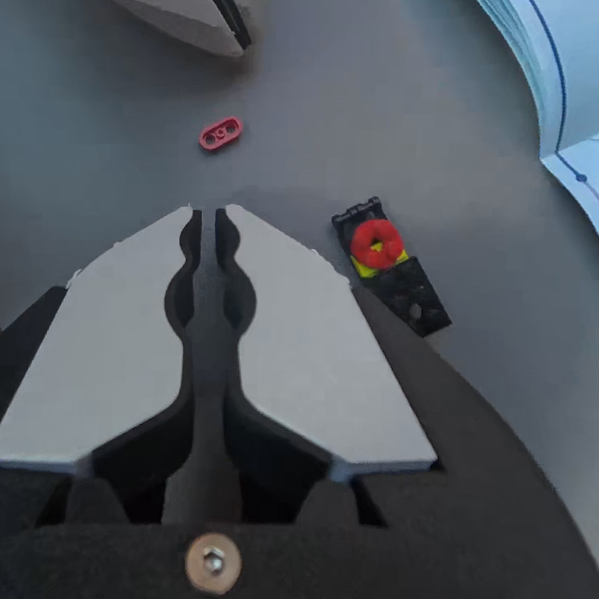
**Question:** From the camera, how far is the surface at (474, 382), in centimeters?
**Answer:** It's about 16.9 centimeters away.

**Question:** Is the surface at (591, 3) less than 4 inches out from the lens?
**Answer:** Nope.

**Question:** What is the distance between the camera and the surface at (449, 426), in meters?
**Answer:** About 0.077 meters from the camera.

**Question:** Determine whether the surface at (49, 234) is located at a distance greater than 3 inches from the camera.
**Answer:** Yep.

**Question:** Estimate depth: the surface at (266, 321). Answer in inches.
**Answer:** 3.5 inches, roughly.

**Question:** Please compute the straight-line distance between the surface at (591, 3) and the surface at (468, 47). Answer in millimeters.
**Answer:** Straight line: 34 millimeters.

